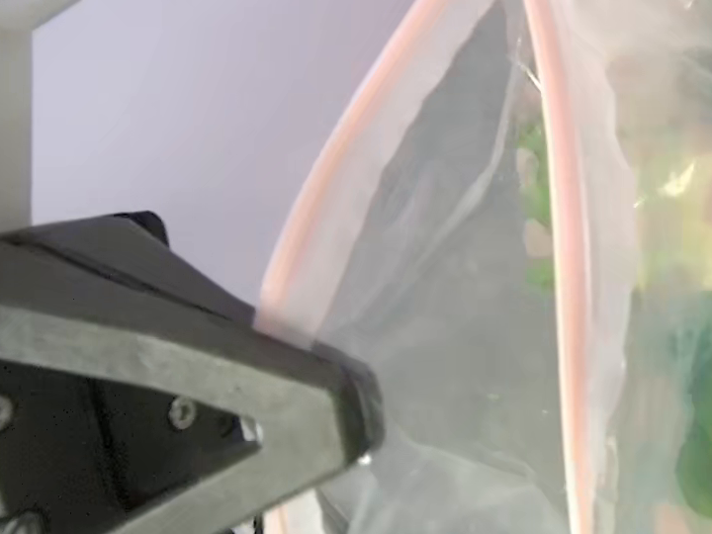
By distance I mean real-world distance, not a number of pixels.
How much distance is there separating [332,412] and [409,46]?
53mm

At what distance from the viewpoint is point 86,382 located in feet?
0.47

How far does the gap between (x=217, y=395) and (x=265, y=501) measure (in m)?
0.02

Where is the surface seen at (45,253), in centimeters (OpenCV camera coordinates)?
(-4.9, -0.2, 13.6)

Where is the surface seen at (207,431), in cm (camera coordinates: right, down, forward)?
(-2.4, 2.7, 13.4)

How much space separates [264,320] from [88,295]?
0.03 m

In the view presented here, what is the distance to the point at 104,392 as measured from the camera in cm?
14.1

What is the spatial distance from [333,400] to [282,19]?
673 mm

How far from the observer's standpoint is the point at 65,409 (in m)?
0.14

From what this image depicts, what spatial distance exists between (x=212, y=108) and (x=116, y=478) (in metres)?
0.62

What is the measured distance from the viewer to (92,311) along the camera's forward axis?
0.403 feet

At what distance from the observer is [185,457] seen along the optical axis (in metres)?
0.14

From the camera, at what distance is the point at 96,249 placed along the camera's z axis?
14.3cm

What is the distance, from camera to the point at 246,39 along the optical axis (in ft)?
2.38

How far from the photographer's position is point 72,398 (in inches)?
5.48

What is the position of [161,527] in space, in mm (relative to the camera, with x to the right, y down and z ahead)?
(-28, 39, 123)

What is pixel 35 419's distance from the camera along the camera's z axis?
134 mm
